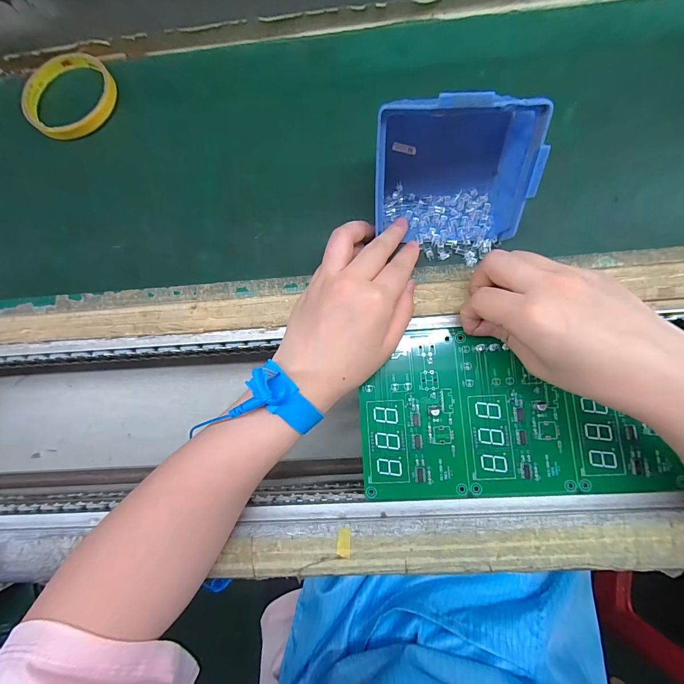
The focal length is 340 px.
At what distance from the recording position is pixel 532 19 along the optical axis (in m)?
0.294

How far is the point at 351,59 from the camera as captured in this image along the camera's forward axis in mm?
306

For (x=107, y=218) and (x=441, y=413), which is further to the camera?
(x=107, y=218)

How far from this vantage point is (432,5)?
29.5 cm

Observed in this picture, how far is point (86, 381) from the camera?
0.403 metres

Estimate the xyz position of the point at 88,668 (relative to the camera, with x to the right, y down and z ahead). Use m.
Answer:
(-0.137, 0.176, 0.184)

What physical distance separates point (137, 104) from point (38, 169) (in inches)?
4.22

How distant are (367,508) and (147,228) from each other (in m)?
0.294

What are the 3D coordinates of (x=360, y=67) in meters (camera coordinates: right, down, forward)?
(0.017, -0.245, 0.303)

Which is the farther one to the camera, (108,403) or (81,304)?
(108,403)

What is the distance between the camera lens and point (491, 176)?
0.263 m

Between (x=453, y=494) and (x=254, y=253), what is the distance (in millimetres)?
245

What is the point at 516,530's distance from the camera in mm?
237

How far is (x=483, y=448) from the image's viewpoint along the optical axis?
0.840 feet

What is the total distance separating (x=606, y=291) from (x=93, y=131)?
0.430 metres

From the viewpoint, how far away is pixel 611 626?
0.778 m

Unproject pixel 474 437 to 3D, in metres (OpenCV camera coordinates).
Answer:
(0.100, 0.072, 0.258)

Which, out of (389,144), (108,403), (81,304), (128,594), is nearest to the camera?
(128,594)

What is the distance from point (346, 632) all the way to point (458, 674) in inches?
4.24

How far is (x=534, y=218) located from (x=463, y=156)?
7.5 centimetres

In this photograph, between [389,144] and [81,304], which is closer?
[389,144]

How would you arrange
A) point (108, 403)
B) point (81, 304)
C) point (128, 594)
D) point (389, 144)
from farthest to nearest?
point (108, 403) → point (81, 304) → point (389, 144) → point (128, 594)

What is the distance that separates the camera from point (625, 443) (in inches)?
9.80
